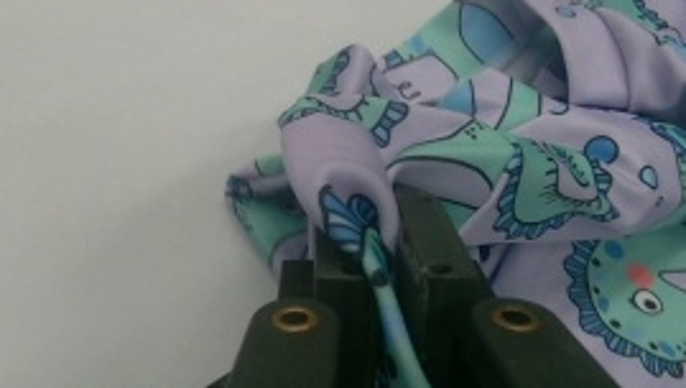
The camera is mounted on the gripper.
**How much distance separates the camera from the cloth seen at x=643, y=187? Roughly is fine.**
16 cm

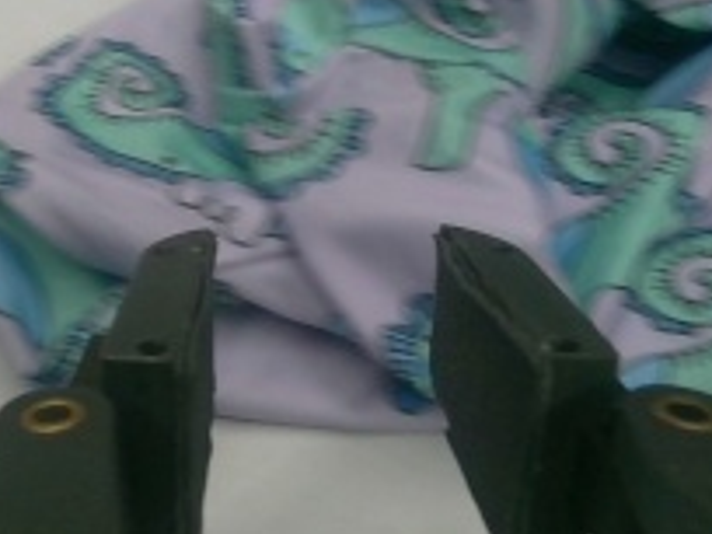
**How much distance separates the camera from the surface at x=671, y=424? Roughly is fine.**
7 cm

